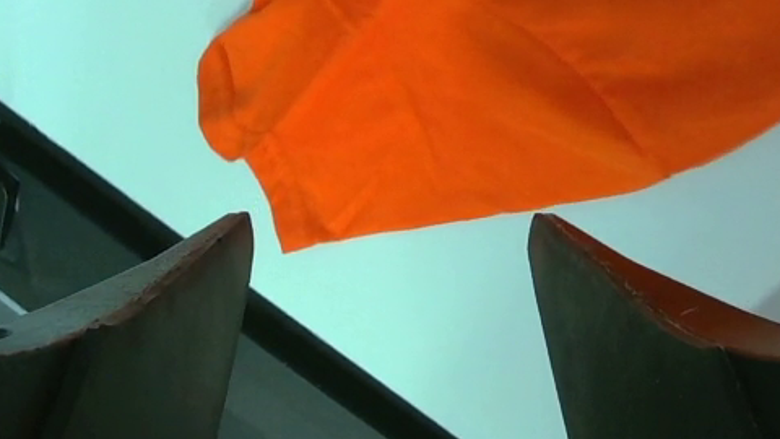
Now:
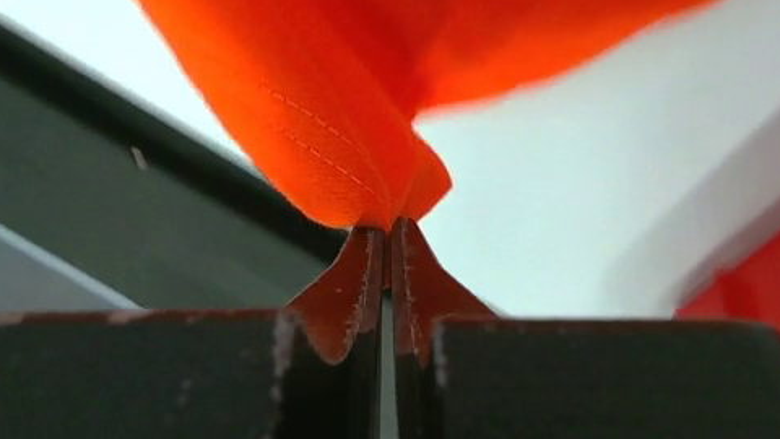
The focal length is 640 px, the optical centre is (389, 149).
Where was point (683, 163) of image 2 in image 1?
hidden
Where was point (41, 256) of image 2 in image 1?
hidden
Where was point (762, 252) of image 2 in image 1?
out of view
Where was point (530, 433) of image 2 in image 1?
on the gripper
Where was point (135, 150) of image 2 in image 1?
hidden
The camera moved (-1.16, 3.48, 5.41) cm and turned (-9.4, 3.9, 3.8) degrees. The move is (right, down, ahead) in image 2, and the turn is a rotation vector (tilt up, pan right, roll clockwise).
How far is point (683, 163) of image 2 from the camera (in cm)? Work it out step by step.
In image 1: hidden, so can't triangulate
Estimated depth ≈ 27.2 cm
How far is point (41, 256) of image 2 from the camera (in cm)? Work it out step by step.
In image 1: hidden, so can't triangulate
Estimated depth ≈ 44.0 cm
